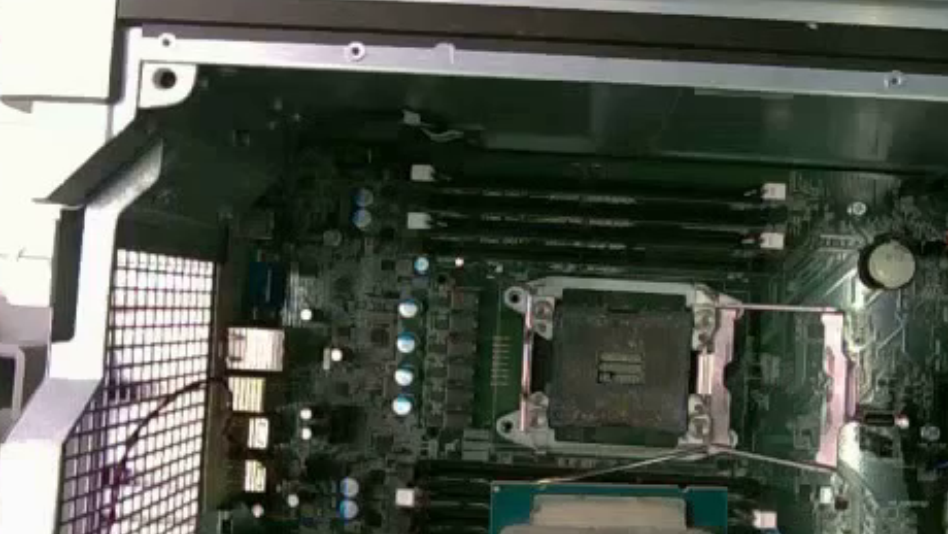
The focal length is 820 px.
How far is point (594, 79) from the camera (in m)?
0.253
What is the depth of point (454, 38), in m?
0.254
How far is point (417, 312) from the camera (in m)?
0.365
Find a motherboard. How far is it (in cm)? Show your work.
Position in the image: (491, 318)
Endpoints: (234, 402), (945, 416)
Size in pixels = √((945 − 234)² + (416 − 402)²) = 711 px
Physical size ≈ 30.6 cm
Depth = focal length × physical size / size in pixels = 820 × 30.6 / 711 = 35.3 cm
